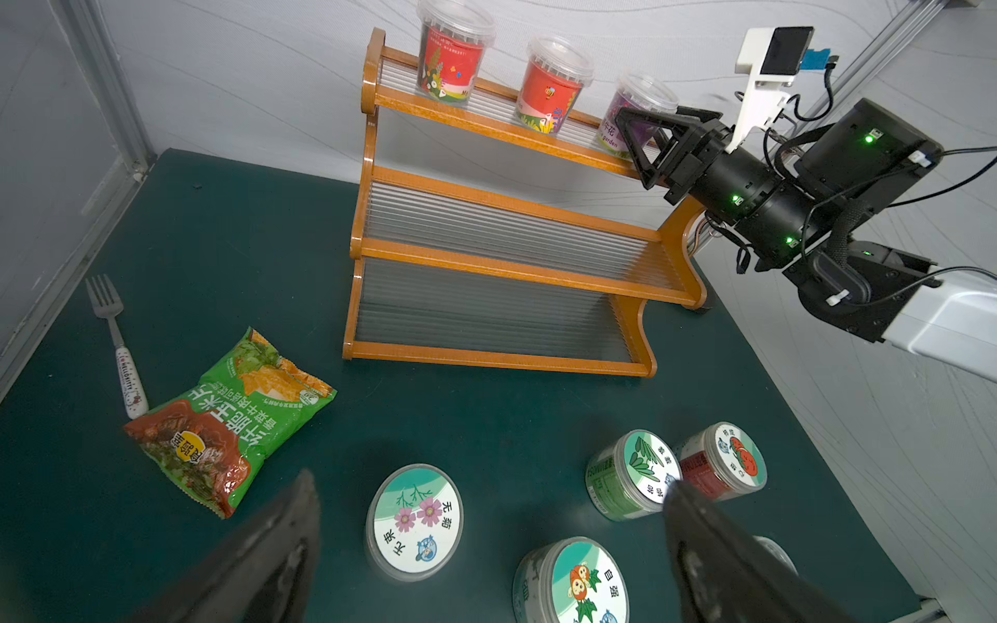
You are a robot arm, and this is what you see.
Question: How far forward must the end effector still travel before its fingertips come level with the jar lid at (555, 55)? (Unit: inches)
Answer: About 12.6 inches

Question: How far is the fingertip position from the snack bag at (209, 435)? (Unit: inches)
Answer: About 14.1 inches

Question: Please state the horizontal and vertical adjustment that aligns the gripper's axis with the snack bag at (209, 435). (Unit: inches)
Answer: Left 10.4 inches / down 6.5 inches

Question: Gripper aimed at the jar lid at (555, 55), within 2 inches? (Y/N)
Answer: N

